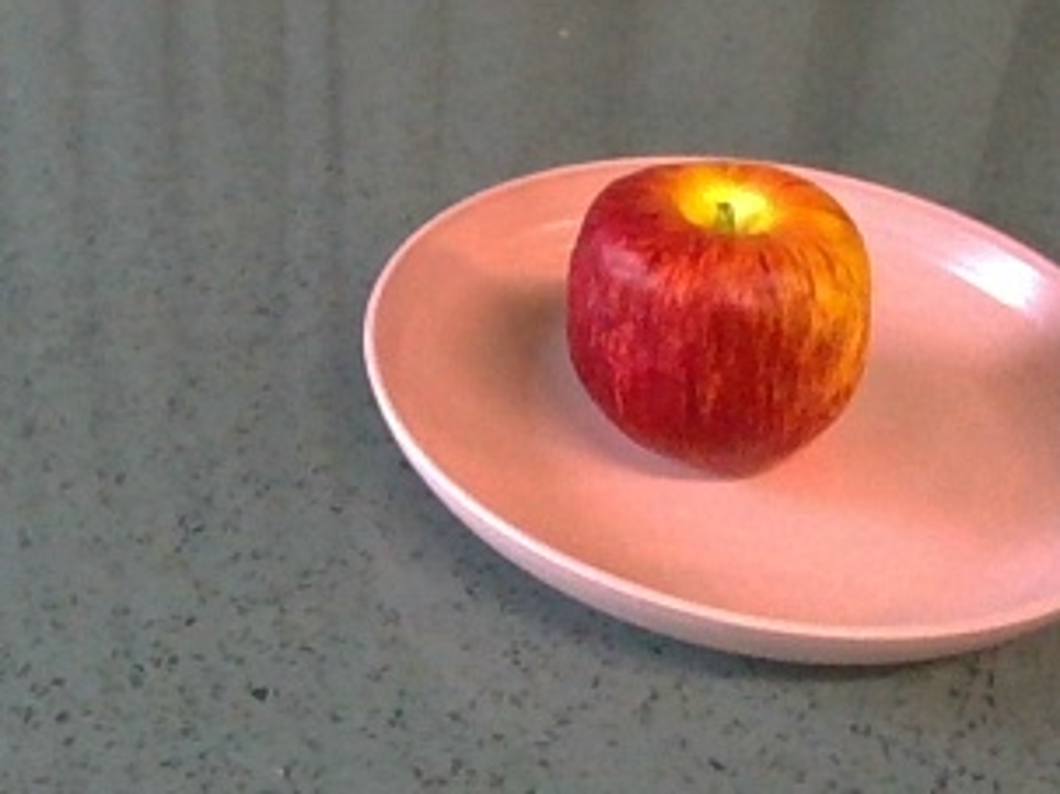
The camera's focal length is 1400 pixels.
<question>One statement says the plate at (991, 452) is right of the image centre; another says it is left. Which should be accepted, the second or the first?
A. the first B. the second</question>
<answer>A</answer>
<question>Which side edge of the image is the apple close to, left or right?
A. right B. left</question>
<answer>A</answer>
